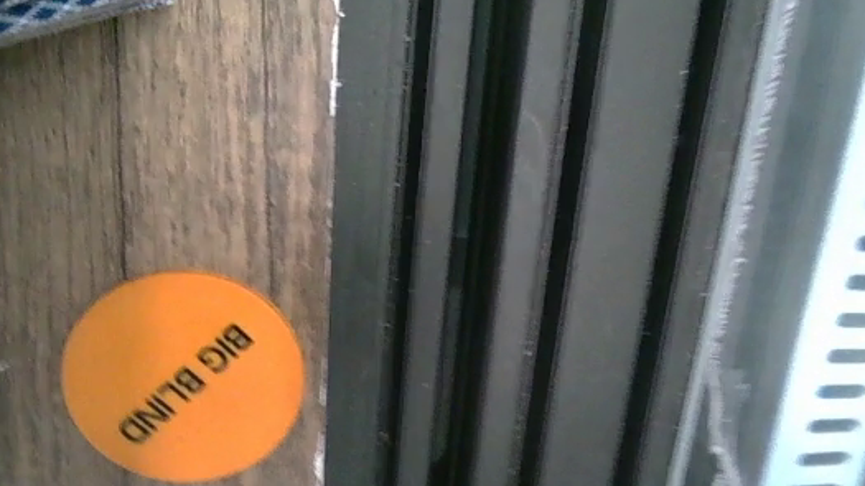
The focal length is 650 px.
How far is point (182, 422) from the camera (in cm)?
14.1
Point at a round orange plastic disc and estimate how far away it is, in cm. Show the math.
Pixel: (183, 364)
Opposite edges: (63, 377), (302, 377)
Size in the image = 302 - 63 = 239 px
True size ~ 4.8 cm
Depth = focal length * true size / size in the image = 650 * 4.8 / 239 = 13.1 cm
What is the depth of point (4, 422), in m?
0.135
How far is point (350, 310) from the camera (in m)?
0.149
